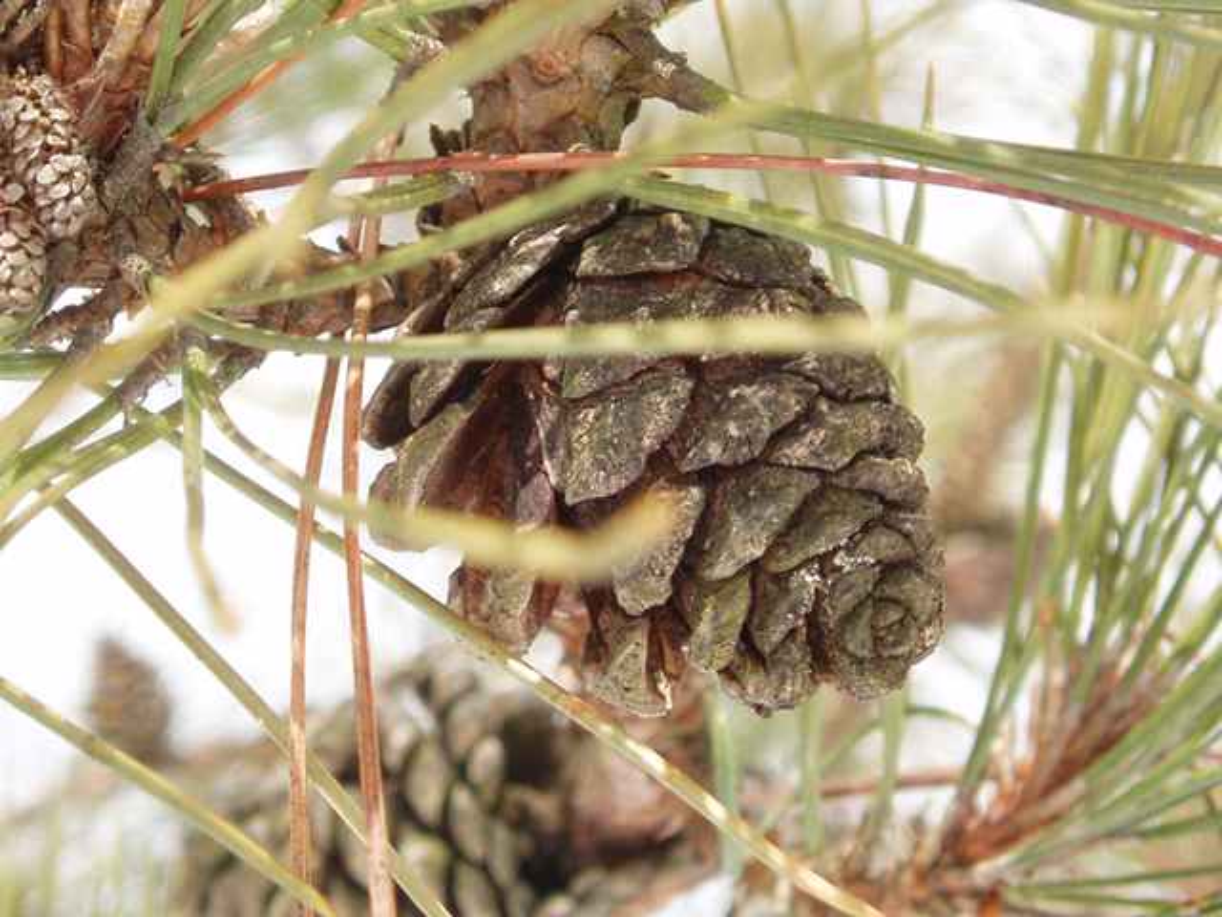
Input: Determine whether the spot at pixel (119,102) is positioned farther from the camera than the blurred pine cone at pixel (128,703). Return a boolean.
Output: False
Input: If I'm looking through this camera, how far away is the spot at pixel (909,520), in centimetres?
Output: 9.5
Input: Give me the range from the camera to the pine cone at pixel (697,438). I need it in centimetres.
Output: 9.3
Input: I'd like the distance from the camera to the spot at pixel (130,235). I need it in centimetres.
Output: 9.8
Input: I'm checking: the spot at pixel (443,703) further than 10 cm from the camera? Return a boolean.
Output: True
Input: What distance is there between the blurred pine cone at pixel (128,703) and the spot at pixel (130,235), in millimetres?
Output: 106
